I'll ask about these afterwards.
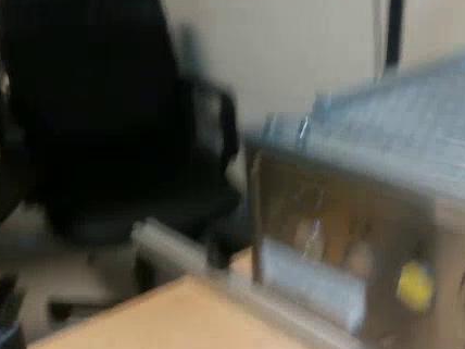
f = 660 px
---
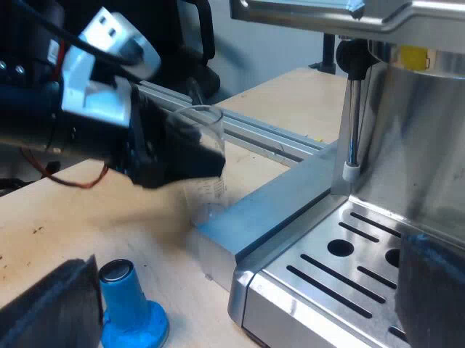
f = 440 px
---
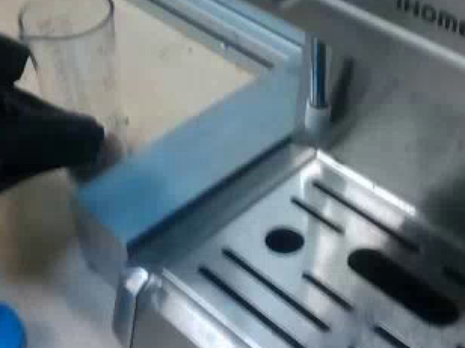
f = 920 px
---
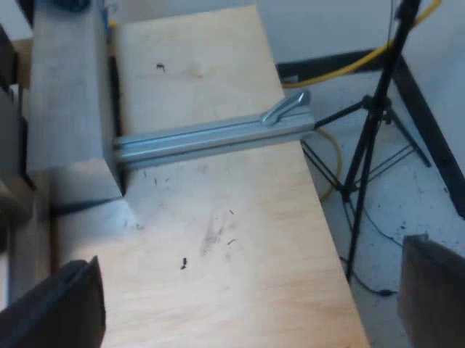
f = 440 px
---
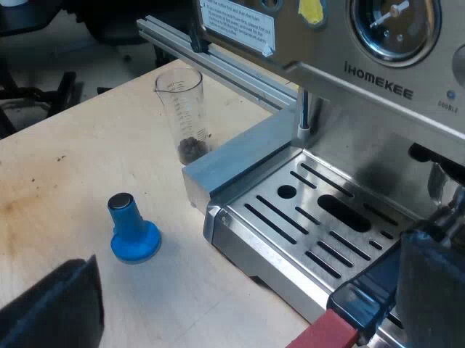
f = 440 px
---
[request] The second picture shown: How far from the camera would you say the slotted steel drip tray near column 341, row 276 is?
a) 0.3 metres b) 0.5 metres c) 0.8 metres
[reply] a
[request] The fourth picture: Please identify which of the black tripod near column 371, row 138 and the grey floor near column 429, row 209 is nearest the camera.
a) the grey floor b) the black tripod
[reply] b
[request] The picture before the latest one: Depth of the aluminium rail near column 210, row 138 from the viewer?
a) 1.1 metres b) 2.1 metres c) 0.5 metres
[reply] c
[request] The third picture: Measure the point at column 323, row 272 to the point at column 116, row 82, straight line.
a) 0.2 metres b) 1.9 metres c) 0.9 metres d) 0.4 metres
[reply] a
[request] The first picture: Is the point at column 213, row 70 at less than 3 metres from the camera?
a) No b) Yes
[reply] b
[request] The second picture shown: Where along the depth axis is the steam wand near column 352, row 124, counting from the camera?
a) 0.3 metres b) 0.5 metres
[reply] a
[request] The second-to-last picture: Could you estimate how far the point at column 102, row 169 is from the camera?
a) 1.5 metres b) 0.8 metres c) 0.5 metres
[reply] c
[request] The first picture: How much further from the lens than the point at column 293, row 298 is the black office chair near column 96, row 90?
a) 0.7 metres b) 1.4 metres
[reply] b
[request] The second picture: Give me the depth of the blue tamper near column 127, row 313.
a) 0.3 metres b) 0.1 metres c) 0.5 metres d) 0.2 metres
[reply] a
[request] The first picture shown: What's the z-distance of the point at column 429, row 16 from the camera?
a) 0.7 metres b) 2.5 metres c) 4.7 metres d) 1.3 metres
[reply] d
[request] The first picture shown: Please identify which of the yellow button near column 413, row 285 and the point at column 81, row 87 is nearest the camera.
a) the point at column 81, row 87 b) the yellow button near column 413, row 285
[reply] b
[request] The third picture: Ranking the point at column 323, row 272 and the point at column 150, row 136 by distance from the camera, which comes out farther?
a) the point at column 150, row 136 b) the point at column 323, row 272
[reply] a
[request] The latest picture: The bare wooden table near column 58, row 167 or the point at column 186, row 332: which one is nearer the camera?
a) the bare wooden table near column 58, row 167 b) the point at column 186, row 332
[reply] b
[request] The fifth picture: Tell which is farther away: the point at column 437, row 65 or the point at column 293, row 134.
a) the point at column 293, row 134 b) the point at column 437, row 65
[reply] a
